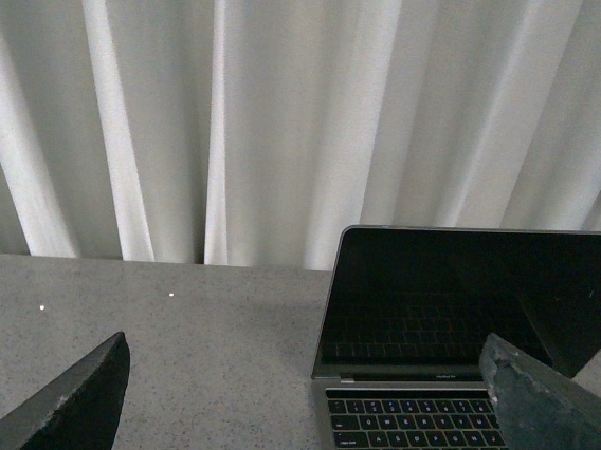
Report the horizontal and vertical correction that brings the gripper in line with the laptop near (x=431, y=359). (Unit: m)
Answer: 0.166 right / 0.237 down
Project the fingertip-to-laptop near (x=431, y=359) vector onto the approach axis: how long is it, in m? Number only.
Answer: 0.247
